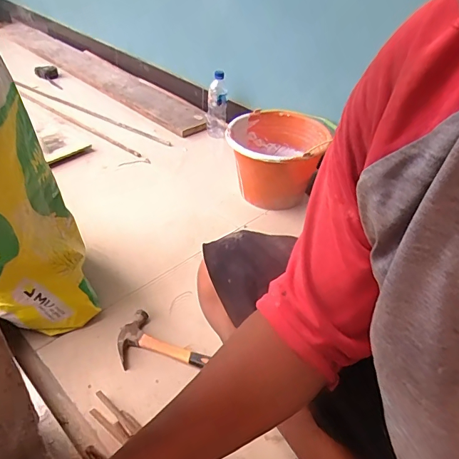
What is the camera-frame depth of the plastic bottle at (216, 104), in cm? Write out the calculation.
Edge pixels: (217, 70), (215, 138)
Physical span parallel to the image plane ≈ 23.4 cm
Span in pixels = sqrt((217 - 215)^2 + (138 - 70)^2) = 68 px
Focal length ≈ 410 px
Distance = focal length * physical span / span in pixels = 410 * 23.4 / 68 = 141.1 cm
